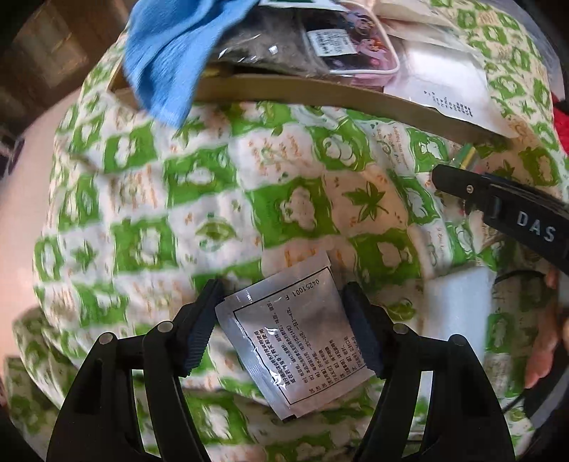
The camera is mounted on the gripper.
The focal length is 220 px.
From where the picture was taken, point (238, 238) is about 0.124m away.
Point (395, 280) has a depth from the camera of 0.126m.
In the real scene, point (395, 280) and point (176, 242) are separated by 0.140m, point to point.
Seen from the camera, point (152, 299) lies at a depth of 0.116m.
From the viewpoint of this photo, point (176, 242) is 0.123m away.
